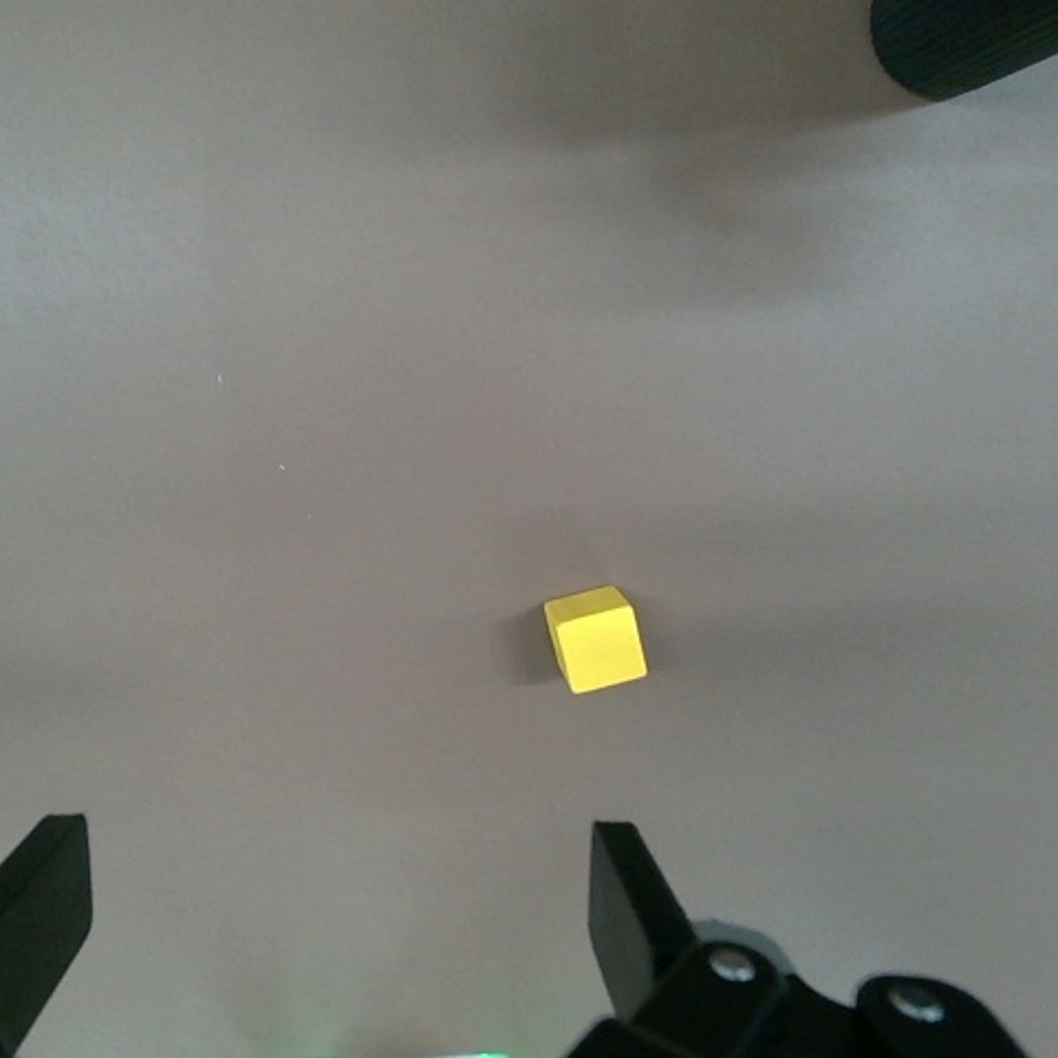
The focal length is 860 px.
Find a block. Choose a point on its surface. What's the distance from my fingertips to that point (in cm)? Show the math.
Where the fingertips would meet: at (348, 843), depth ≈ 16.4 cm
Block: at (596, 640), depth ≈ 52.5 cm
Forward = object depth − fingertip depth = 52.5 − 16.4 = 36.1 cm
Right of the fingertips ≈ 12.9 cm
Down from the fingertips ≈ 0.7 cm
Straight-line distance = √(forward² + right² + down²) = √(36.1² + 12.9² + 0.7²) = 38.3 cm
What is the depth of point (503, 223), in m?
0.52
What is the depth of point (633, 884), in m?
0.12
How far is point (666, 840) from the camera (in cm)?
60.9
